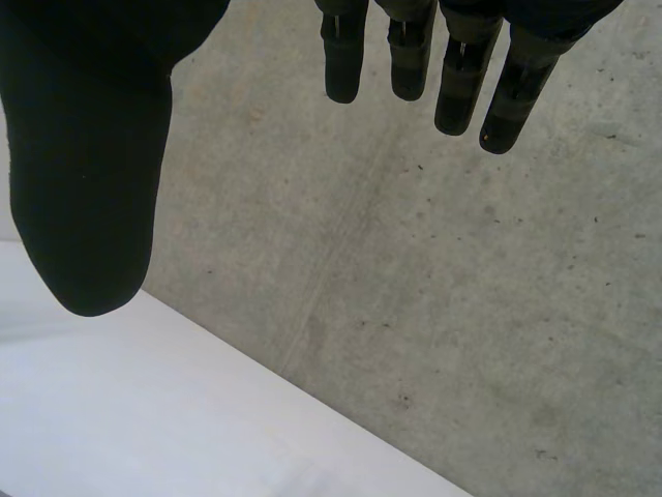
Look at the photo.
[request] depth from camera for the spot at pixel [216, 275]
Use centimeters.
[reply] Roughly 77.4 centimeters.
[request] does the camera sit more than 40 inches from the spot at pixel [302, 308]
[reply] No.
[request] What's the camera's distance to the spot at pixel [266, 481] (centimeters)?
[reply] Roughly 45.7 centimeters.
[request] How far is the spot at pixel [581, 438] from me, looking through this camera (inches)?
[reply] Roughly 22.3 inches.
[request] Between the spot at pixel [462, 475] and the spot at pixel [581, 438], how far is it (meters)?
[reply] Roughly 0.177 meters.
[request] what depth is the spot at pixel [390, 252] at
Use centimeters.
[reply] Roughly 67.1 centimeters.
